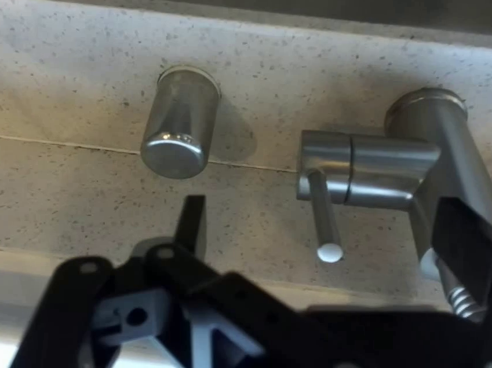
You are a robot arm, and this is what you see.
Operator: Poking the lever so it moves toward the image's vertical centre line: right or left side?
Options: left | right
Robot: right
Operator: Moving sideways, through which edge could the lever leave the frame after the shorter trip: right or left?
Options: right | left
Robot: right
